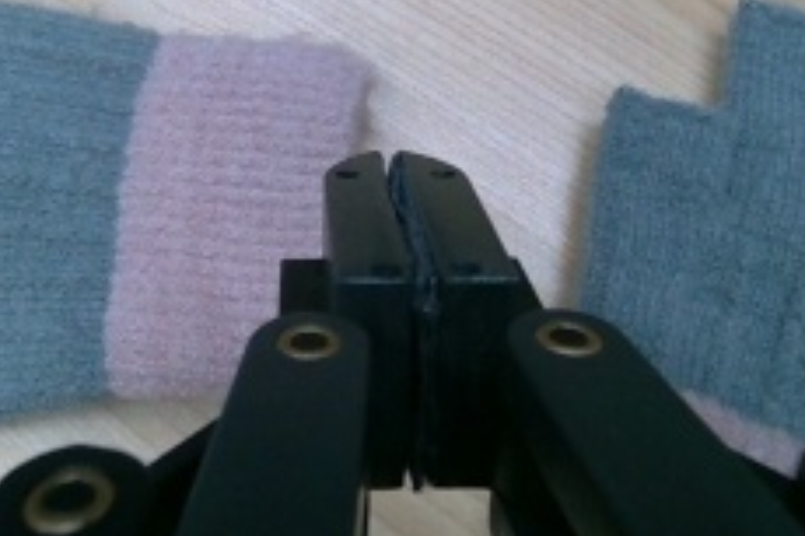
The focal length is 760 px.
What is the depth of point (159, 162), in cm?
16.9
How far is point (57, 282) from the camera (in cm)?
16.7
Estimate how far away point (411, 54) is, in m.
0.193
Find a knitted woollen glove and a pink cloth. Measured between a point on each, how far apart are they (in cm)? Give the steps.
Knitted woollen glove: at (1, 183), depth ≈ 17.0 cm
Pink cloth: at (250, 103), depth ≈ 17.3 cm
Offset across the image ≈ 5.8 cm
Depth offset = 17.3 − 17.0 = 0.3 cm
Distance = √(offset across the image² + depth offset²) = √(5.8² + 0.3²) = 5.8 cm
